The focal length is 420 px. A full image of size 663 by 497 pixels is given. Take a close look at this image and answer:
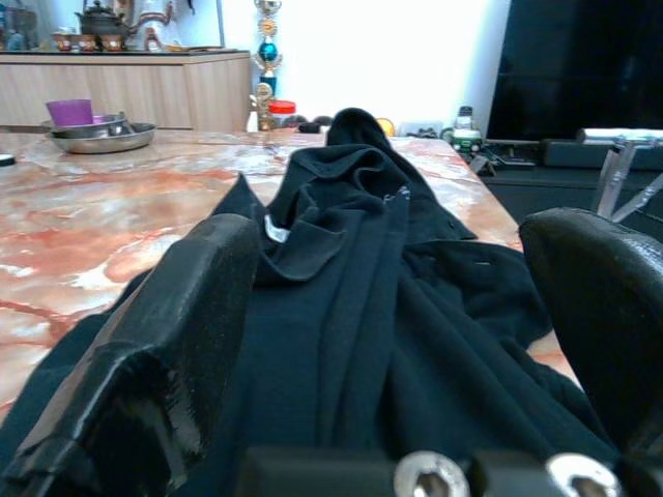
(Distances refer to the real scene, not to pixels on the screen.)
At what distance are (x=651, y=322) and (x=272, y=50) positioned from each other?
164.3cm

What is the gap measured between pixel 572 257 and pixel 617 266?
14mm

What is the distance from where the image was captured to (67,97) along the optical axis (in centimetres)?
106.8

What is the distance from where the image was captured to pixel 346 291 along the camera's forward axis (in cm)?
22.9

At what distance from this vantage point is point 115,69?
1.025 metres

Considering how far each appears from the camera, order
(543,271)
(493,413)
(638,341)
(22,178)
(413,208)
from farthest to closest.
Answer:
(22,178)
(413,208)
(493,413)
(543,271)
(638,341)

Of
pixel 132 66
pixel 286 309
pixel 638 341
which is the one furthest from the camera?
pixel 132 66

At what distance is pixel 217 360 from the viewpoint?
0.073 meters

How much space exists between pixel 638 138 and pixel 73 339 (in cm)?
70.3

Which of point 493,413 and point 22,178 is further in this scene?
point 22,178

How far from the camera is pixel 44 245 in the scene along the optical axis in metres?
0.380

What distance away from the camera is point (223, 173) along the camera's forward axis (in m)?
0.621

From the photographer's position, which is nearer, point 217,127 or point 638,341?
point 638,341

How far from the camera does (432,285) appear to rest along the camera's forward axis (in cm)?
26.4

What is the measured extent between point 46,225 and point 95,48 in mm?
875

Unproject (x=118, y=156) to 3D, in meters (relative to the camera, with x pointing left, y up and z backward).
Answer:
(0.369, 0.142, -0.711)

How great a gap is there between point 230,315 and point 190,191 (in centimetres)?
49.4

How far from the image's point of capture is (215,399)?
0.240 ft

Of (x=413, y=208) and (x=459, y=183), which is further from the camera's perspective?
(x=459, y=183)

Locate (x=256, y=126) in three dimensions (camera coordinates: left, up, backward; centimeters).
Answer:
(24.8, 36.9, -135.6)

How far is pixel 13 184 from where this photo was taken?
1.834 feet

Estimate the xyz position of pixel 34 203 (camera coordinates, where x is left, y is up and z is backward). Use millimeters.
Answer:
(354, 42, -489)

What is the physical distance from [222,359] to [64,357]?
8.04 inches
